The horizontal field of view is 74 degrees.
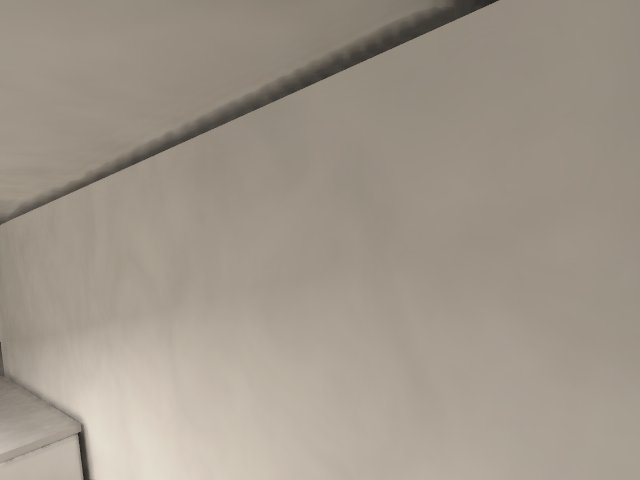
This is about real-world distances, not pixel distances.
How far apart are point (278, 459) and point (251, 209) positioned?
533 mm

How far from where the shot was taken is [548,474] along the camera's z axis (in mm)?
534

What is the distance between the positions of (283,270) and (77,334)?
1273 mm

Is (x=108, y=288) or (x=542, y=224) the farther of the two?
(x=108, y=288)

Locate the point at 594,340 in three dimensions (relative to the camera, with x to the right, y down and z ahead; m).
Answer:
(0.317, 0.116, 0.488)

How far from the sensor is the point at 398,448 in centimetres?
68.6

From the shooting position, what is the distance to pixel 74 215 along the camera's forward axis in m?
1.588

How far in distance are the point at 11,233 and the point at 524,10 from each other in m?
2.578

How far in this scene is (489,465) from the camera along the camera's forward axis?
23.04 inches

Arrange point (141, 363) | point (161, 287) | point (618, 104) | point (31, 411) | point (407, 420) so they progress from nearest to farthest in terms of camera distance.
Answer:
point (618, 104)
point (407, 420)
point (161, 287)
point (141, 363)
point (31, 411)

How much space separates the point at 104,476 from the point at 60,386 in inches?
19.89

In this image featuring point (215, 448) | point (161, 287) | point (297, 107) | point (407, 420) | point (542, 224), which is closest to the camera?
point (542, 224)

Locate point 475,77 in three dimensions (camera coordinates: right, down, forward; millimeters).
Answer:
(204, -213, 552)

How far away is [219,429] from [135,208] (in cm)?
66.6

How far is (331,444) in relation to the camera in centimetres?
78.7

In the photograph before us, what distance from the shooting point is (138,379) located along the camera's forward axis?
1.333 meters

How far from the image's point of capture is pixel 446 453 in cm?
62.8

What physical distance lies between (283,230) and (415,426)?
1.361 ft

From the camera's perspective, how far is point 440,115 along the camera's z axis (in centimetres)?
58.9

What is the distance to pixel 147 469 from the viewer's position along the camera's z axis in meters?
1.346

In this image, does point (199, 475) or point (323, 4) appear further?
point (199, 475)

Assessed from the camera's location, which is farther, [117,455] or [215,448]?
[117,455]

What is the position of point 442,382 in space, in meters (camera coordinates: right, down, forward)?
(0.181, 0.210, 0.622)
